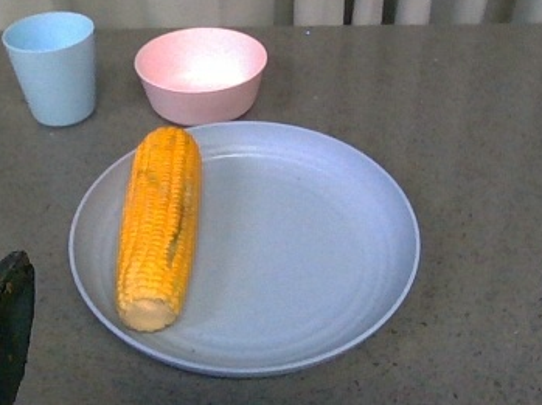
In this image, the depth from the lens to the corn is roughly 37.2 centimetres.
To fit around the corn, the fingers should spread 4.6 centimetres.
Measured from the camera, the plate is 41.7 centimetres away.
